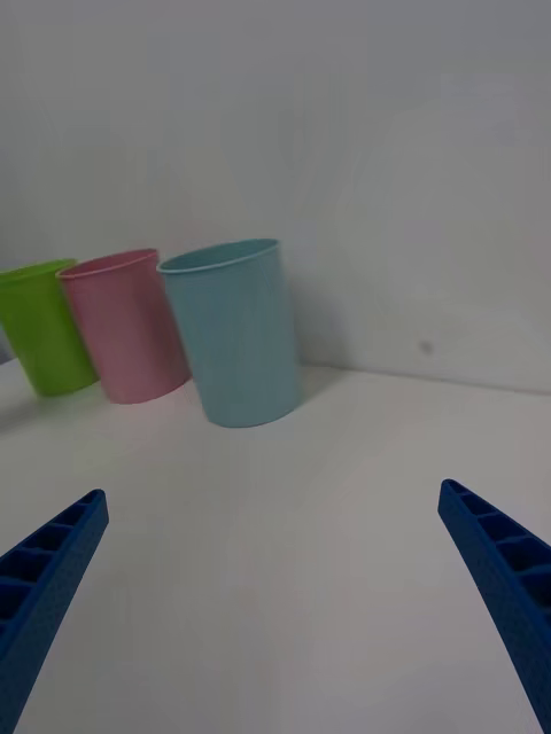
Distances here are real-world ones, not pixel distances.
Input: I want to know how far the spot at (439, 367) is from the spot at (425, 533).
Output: 0.264 metres
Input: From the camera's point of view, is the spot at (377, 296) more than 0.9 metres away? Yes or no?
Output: no
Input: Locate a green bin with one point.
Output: (44, 327)
